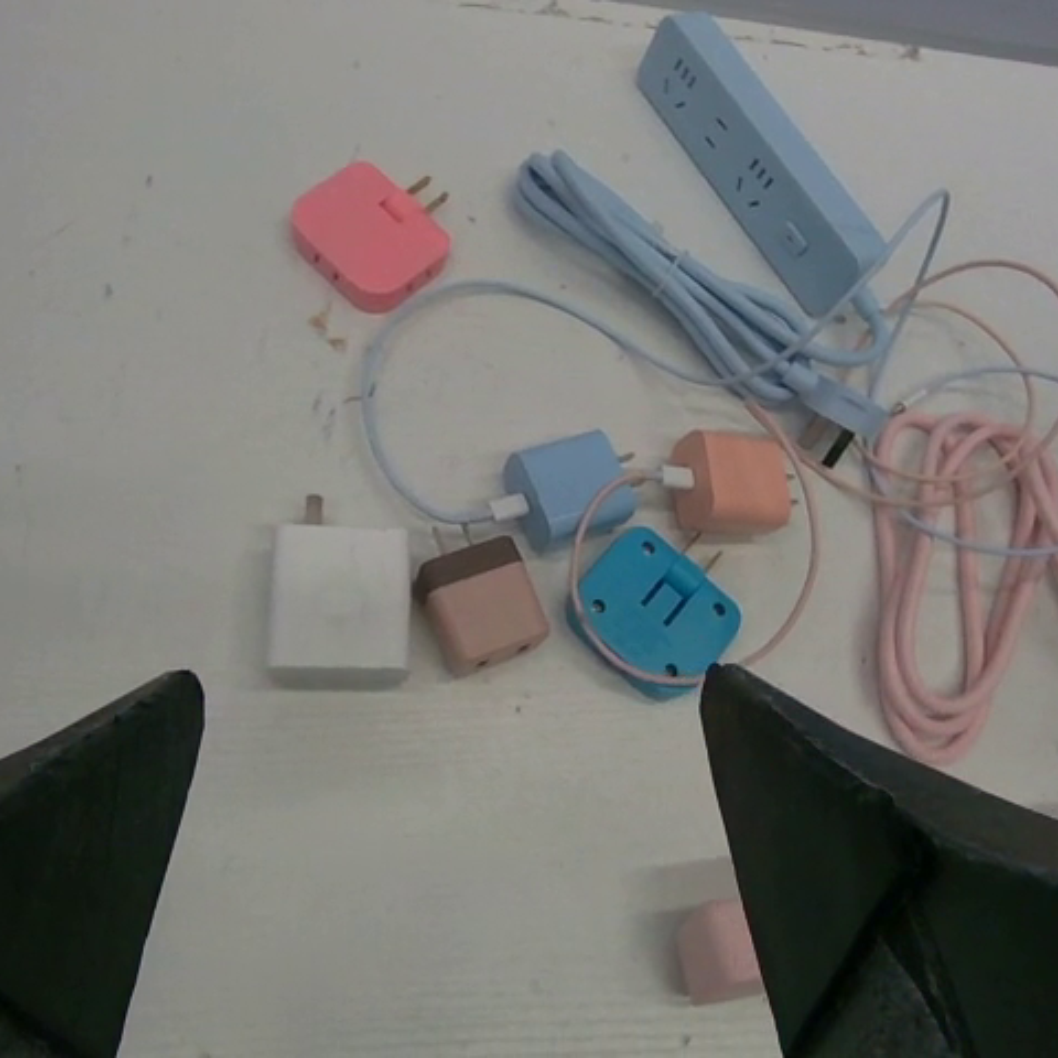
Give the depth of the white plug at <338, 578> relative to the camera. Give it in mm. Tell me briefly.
The white plug at <338, 578> is at a depth of 324 millimeters.
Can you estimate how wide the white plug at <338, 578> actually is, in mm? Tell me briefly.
Side to side, the width of the white plug at <338, 578> is about 51 millimeters.
